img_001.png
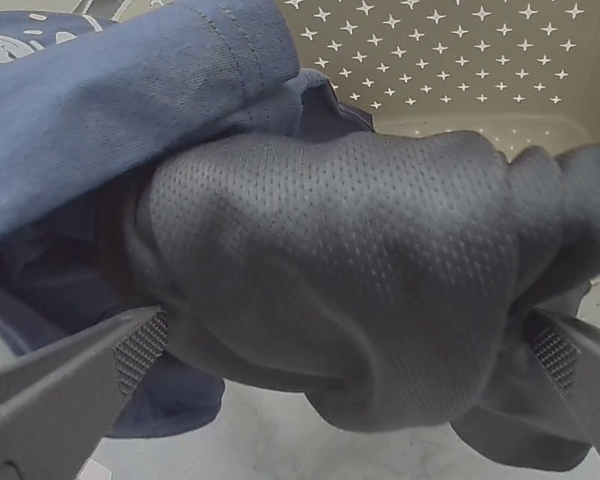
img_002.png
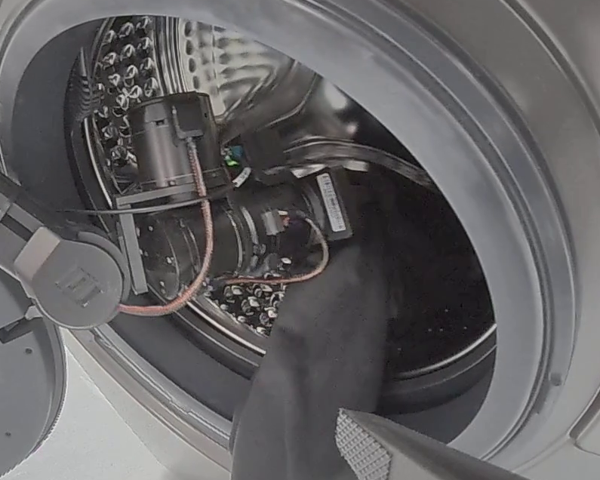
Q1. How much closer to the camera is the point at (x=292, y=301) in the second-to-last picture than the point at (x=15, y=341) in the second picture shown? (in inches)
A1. 7.7 inches

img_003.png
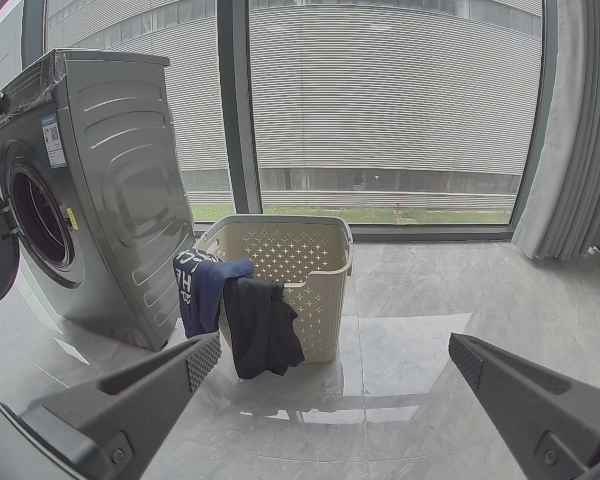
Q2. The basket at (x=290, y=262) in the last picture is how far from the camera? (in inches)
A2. 30.8 inches

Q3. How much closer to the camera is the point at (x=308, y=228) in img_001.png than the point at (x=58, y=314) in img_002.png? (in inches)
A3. 4.1 inches

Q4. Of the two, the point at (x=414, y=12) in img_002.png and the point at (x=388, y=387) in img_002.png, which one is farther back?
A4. the point at (x=388, y=387) in img_002.png

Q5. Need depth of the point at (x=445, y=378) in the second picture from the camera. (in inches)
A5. 9.5 inches

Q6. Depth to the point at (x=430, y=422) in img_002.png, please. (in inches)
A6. 8.9 inches

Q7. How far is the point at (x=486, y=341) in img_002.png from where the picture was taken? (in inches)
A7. 8.9 inches

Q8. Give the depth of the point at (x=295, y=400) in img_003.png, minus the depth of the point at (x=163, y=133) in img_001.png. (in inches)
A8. 20.0 inches

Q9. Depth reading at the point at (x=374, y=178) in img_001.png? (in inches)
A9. 2.8 inches

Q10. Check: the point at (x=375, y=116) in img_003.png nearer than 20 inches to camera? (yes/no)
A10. no

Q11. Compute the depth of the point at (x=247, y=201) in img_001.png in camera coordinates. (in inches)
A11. 3.0 inches

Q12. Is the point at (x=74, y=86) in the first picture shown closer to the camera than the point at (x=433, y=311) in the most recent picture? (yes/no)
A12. yes

